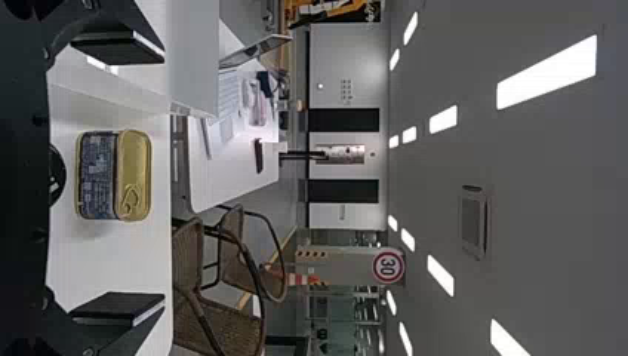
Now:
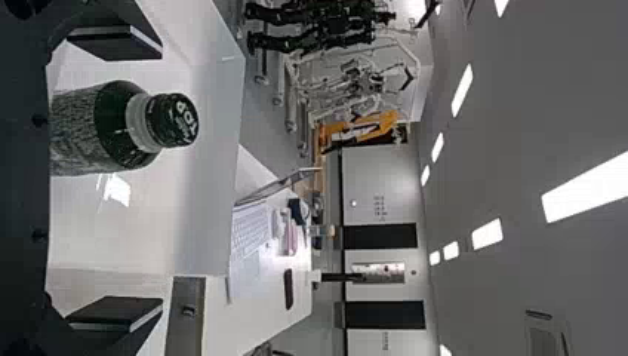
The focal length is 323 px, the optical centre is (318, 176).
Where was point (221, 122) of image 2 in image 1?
out of view
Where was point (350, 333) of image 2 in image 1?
[311, 205]
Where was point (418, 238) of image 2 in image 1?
[380, 122]
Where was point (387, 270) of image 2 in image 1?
[348, 152]
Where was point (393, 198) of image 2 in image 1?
[360, 81]
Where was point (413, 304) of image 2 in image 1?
[370, 182]
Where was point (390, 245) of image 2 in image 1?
[353, 129]
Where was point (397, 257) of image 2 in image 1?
[359, 140]
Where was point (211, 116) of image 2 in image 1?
out of view
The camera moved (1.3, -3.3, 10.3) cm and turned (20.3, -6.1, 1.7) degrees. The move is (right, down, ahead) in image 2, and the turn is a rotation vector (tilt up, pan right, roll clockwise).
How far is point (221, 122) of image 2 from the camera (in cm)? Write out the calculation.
Match in image 1: out of view, so can't triangulate
Depth by eye ≈ 47.4 cm
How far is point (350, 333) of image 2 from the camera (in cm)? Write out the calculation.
Match in image 1: (311, 205)
Lens distortion: small
With the camera's turn undone = (311, 205) rotated by (-20.3, 6.1, -1.7) degrees = (350, 330)
Shift in y = 330 − 333 = -3 px, too small to triangulate
Depth by eye ≈ 735.0 cm
